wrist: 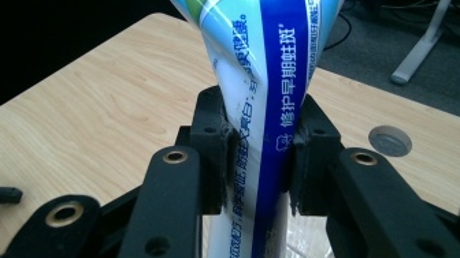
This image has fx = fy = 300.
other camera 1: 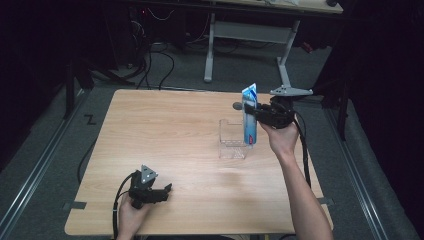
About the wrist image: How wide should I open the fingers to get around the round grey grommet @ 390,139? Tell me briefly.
The breadth of the round grey grommet @ 390,139 is about 4.9cm.

